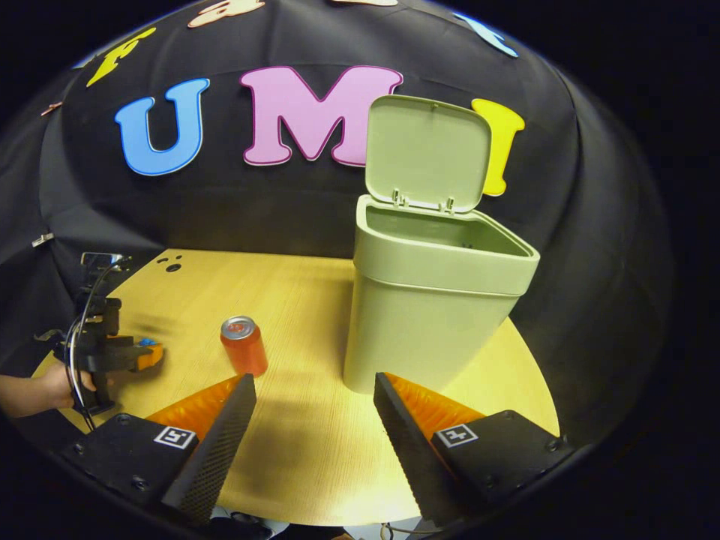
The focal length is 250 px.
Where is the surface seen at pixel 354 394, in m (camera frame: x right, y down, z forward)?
(0.000, 0.225, 0.340)

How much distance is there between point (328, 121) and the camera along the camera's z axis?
42.8 cm

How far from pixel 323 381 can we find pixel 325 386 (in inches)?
0.46

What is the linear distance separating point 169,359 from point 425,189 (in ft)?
1.856

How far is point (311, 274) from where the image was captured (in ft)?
2.125

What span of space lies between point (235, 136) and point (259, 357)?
534mm

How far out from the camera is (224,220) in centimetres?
60.2

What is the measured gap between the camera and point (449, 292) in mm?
222

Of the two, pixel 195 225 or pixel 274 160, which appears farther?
pixel 195 225

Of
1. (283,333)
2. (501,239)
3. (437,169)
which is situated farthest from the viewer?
(283,333)

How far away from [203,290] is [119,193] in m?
0.496

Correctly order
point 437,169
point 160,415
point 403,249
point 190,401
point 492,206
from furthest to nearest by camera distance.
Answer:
point 492,206, point 437,169, point 403,249, point 190,401, point 160,415

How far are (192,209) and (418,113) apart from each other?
0.642 meters

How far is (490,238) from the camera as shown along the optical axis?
31.5 cm

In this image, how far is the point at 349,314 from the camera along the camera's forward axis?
518mm

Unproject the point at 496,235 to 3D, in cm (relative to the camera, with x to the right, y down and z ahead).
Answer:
(19.4, -5.5, 29.6)

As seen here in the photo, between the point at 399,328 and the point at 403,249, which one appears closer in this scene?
the point at 403,249

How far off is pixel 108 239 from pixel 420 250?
3.226 ft

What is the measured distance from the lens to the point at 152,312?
16.30 inches

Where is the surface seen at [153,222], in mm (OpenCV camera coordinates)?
(-659, -190, 557)

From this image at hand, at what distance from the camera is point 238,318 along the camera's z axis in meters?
0.313

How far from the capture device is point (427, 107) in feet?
0.873
